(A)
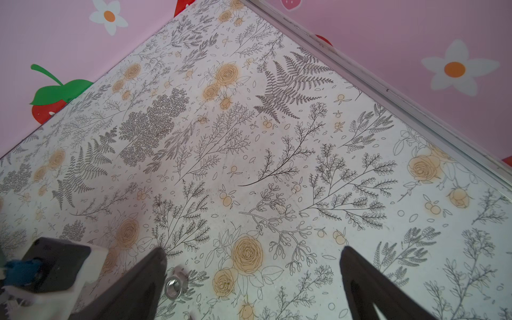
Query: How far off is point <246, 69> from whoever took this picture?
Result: It's 31.1 cm away.
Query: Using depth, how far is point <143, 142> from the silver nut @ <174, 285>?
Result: That's roughly 21.6 cm.
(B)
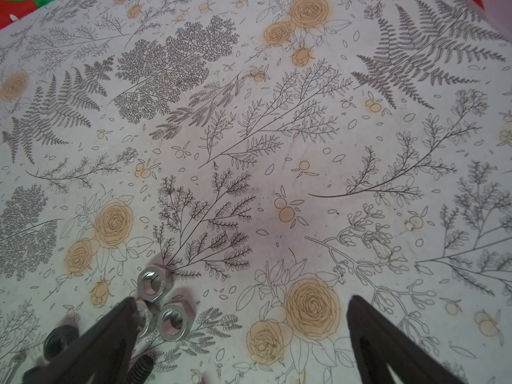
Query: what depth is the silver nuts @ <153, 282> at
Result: It's 16.9 cm away.
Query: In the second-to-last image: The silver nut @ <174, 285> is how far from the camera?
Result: Roughly 22.2 cm from the viewpoint.
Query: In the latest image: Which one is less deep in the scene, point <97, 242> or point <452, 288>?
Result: Point <452, 288>, I think.
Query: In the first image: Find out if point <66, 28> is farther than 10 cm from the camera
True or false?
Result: true
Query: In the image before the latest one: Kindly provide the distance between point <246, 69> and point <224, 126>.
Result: Best guess: 10.5 cm.
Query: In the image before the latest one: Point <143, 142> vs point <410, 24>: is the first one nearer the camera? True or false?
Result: false
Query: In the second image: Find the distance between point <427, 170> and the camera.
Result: Around 17.8 cm.
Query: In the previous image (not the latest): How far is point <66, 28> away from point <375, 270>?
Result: ~57.6 cm
